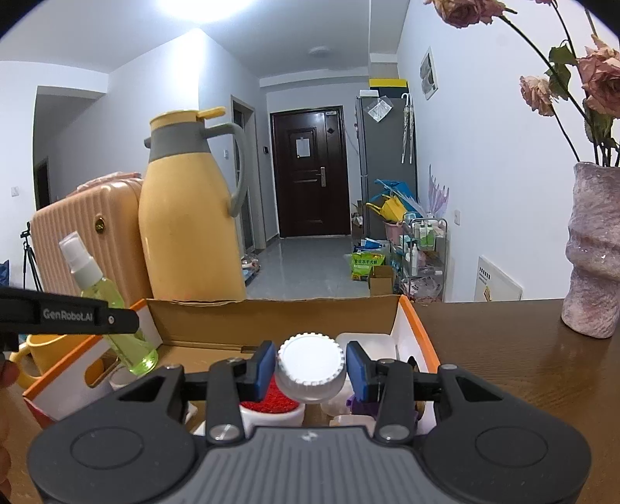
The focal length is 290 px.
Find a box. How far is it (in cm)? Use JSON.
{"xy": [382, 275], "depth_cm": 209.4}
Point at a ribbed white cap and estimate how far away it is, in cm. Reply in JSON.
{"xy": [310, 373], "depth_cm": 12.6}
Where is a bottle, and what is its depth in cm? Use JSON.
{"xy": [134, 352], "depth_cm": 19.1}
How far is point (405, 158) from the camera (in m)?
2.529
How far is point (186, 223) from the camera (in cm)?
32.8
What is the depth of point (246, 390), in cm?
9.0
